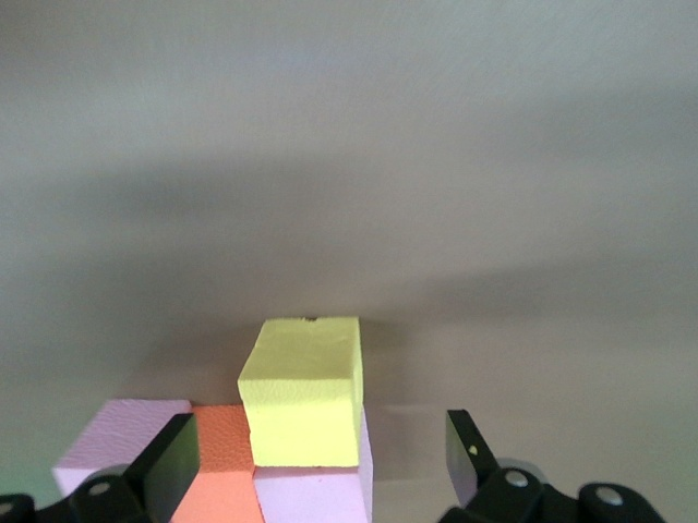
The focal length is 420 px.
Getting the TCP in line with the pink block near (295, 495) takes two centimetres to the left and eight centimetres down.
The lateral offset of the purple block near (122, 429) from the gripper fingertips is fourteen centimetres to the left.
To reach the yellow block near (301, 378), the hand has to go left.
To be level with the pink block near (295, 495), the gripper must still advance seven centimetres.
For the fingertips to be even with the purple block near (122, 429), the arm must advance ten centimetres.
To line the gripper up with the purple block near (122, 429) in its own frame, it must move six centimetres down.
Measured along the approach axis, the fingertips are short of the yellow block near (301, 378) by four centimetres.
